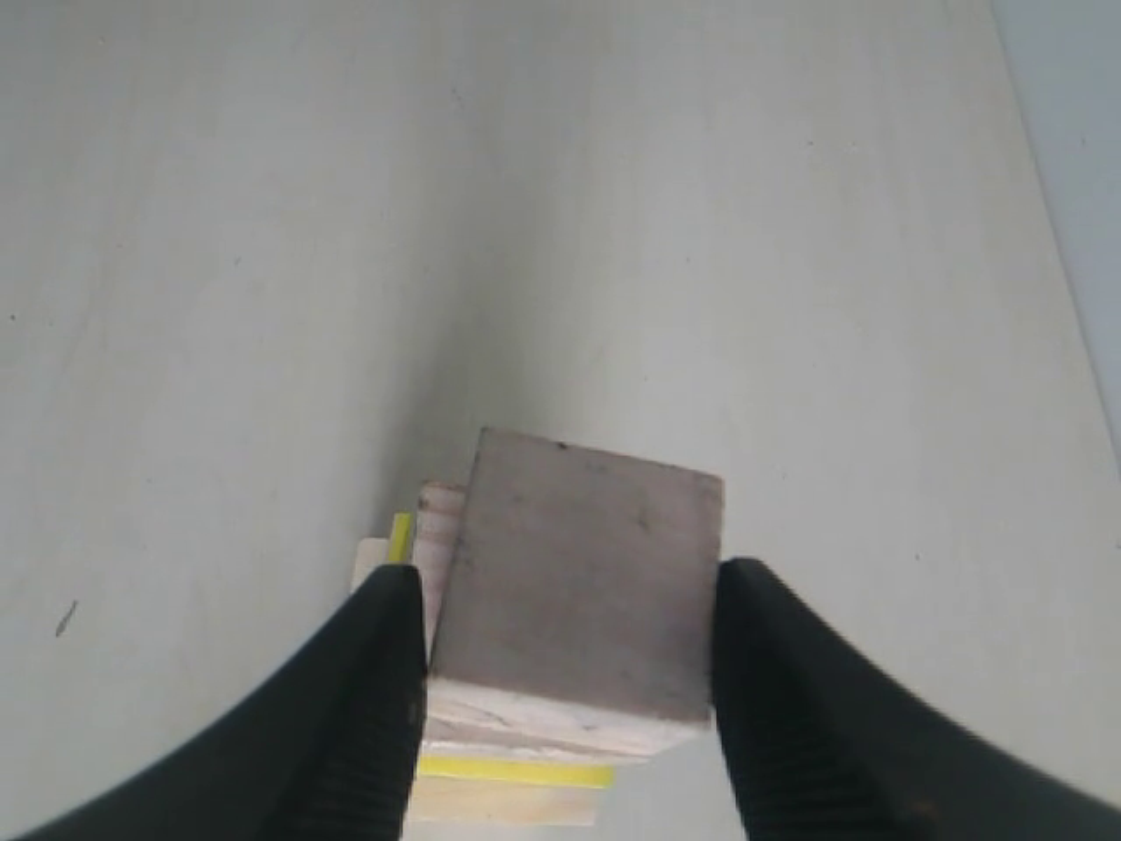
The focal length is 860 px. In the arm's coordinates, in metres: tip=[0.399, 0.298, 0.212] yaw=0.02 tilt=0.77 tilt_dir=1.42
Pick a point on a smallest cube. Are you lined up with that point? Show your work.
Smallest cube: pixel (578, 561)
Spot straight below the gripper: (569, 628)
Offset right in the picture ≈ 0.001 m
Offset up in the picture ≈ 0.008 m
Picture right, in the arm's axes = (cos(yaw), sin(yaw)) = (cos(0.02), sin(0.02)) = (1.000, 0.020)
Picture up, in the arm's axes = (-sin(yaw), cos(yaw)) = (-0.020, 1.000)
Move = offset right × picture right + offset up × picture up = 0.001 × (1.000, 0.020) + 0.008 × (-0.020, 1.000) = (0.001, 0.008) m
Target = tip + move = (0.399, 0.298) + (0.001, 0.008) = (0.400, 0.306) m
Distance to move = √(0.001² + 0.008²) = 0.008 m
Lined up (within 0.02 m)? 0.008 < 0.02, so yes
